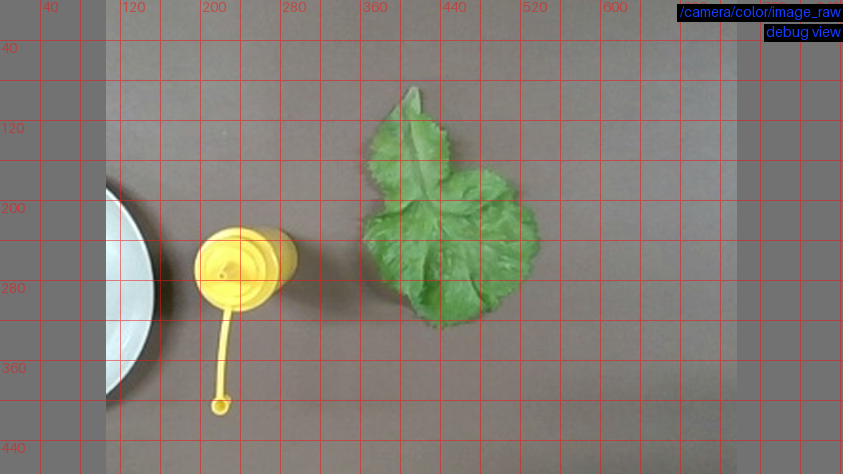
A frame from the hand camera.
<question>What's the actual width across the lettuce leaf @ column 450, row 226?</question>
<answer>about 14.5 cm</answer>
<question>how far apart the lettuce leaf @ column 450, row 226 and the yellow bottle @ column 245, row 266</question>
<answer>about 18.7 cm</answer>
